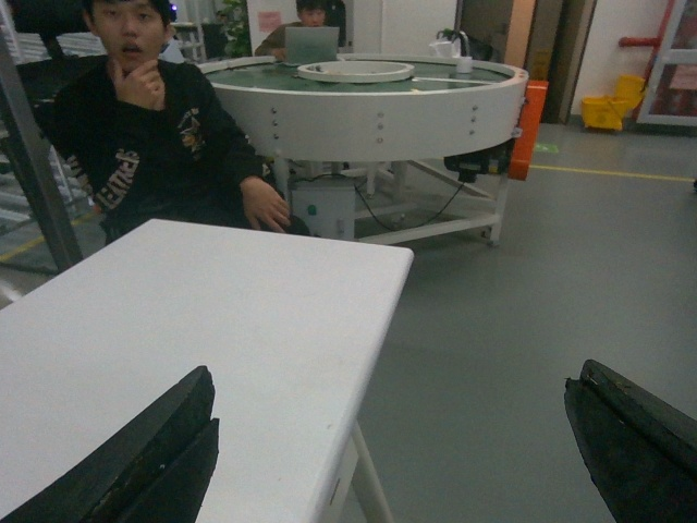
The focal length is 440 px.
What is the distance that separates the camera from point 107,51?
42.66 inches

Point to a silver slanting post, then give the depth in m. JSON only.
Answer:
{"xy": [29, 163], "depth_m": 0.923}

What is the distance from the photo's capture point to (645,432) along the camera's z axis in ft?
0.26

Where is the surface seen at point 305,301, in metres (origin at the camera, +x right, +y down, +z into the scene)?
(-0.068, 0.038, 0.579)

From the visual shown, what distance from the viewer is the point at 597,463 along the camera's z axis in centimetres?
9.3

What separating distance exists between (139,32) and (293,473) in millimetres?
1122

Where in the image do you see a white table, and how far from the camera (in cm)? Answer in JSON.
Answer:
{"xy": [217, 305], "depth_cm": 57.5}

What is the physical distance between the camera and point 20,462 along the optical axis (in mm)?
373

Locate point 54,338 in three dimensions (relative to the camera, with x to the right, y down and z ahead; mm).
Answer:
(-359, 78, 520)

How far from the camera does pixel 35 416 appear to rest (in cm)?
41.7

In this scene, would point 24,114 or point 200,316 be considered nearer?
point 200,316

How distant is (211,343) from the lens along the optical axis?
50.8 centimetres

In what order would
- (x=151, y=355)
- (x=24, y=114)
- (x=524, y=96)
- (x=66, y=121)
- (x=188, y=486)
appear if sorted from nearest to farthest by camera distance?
(x=188, y=486) < (x=151, y=355) < (x=24, y=114) < (x=66, y=121) < (x=524, y=96)

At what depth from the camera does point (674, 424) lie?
76 mm

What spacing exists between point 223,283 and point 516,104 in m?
1.64

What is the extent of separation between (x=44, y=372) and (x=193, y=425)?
494 mm

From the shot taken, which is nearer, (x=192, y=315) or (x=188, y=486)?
(x=188, y=486)

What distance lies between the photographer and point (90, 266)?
0.67m

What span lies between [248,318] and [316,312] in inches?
3.31
